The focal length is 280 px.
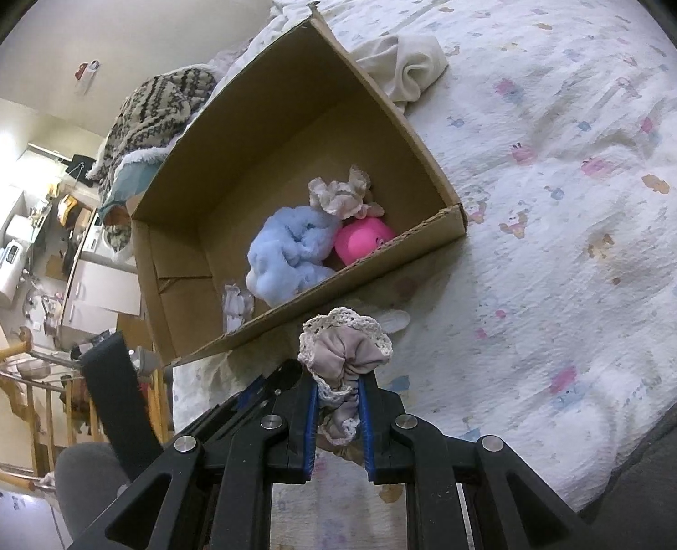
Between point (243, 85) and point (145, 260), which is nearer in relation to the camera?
point (243, 85)

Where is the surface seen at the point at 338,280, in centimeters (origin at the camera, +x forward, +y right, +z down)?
(14.2, 0.0, 0.3)

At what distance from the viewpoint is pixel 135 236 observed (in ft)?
0.833

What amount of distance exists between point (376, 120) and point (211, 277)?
0.860 feet

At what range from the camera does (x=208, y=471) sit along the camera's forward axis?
0.190 feet

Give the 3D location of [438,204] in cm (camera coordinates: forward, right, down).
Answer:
(19.9, 7.6, -5.4)

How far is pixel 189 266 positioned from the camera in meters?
0.306

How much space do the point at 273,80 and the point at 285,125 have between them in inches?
2.45

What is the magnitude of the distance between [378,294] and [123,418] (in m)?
0.180

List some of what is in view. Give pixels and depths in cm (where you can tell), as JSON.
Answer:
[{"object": "lace-trimmed scrunchie", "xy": [343, 351]}, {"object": "cardboard box", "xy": [268, 132], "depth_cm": 24.9}]

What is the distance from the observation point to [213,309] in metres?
0.311

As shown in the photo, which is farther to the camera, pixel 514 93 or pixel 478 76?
pixel 478 76

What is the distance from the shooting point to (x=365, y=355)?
0.356ft

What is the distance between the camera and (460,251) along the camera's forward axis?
172 mm

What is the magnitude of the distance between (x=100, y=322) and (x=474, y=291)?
2.715m

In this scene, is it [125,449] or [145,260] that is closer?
[125,449]

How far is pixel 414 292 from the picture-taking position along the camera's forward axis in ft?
0.611

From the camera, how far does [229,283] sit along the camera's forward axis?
0.312 metres
